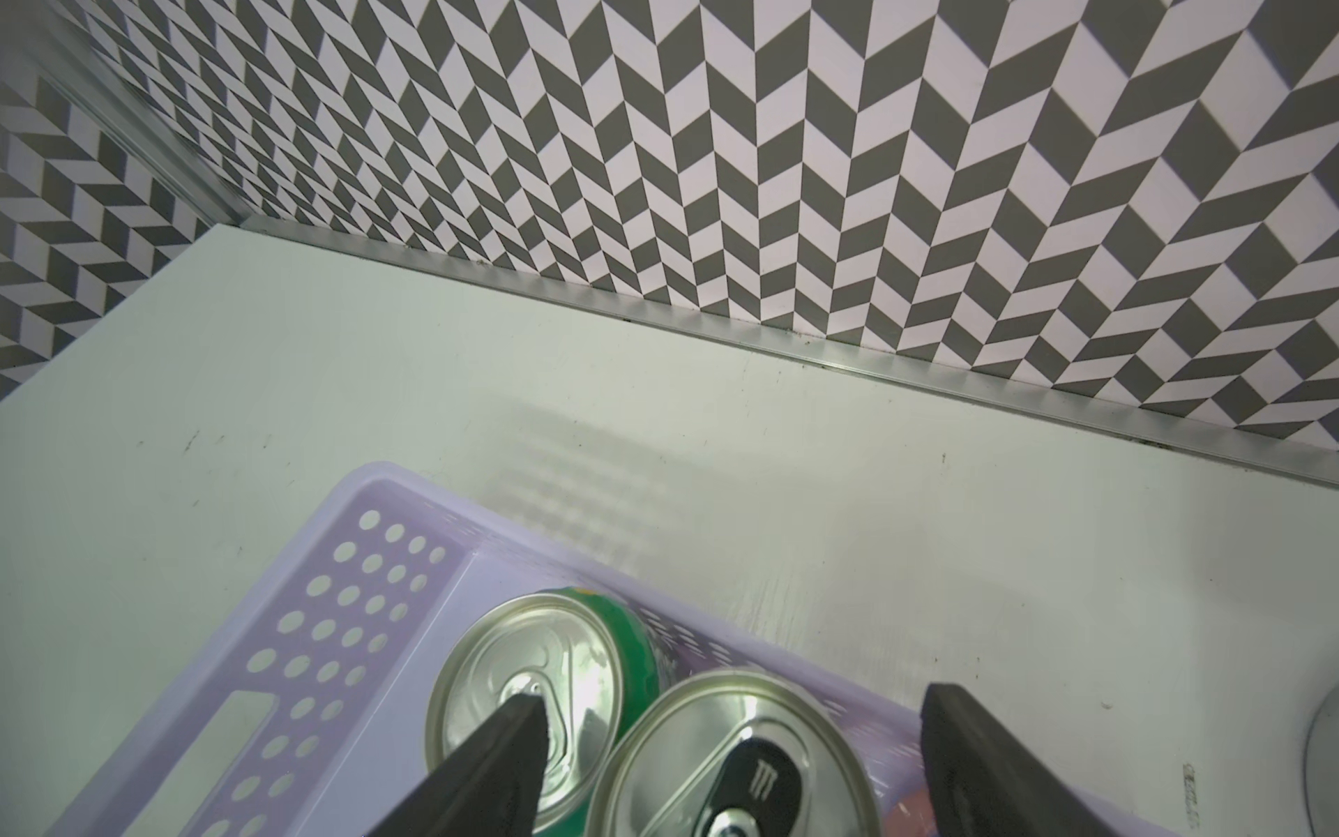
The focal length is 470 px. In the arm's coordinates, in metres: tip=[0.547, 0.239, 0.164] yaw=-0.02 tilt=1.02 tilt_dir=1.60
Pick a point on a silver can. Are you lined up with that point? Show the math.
Silver can: at (731, 761)
Where the gripper would land if it went straight down: (727, 707)
Offset right in the image ≈ 0.001 m
Offset up in the image ≈ -0.008 m
Image right, in the arm's axes = (cos(yaw), sin(yaw)) = (cos(-0.02), sin(-0.02)) = (1.000, -0.020)
Image up, in the arm's axes = (-sin(yaw), cos(yaw)) = (0.020, 1.000)
Move = offset right × image right + offset up × image up = 0.001 × (1.000, -0.020) + (-0.008) × (0.020, 1.000) = (0.001, -0.008) m
Target = tip + move = (0.547, 0.239) + (0.001, -0.008) = (0.548, 0.231) m
Distance to move = √(0.001² + (-0.008)²) = 0.008 m
Lined up (within 0.02 m)? 0.008 < 0.02, so yes
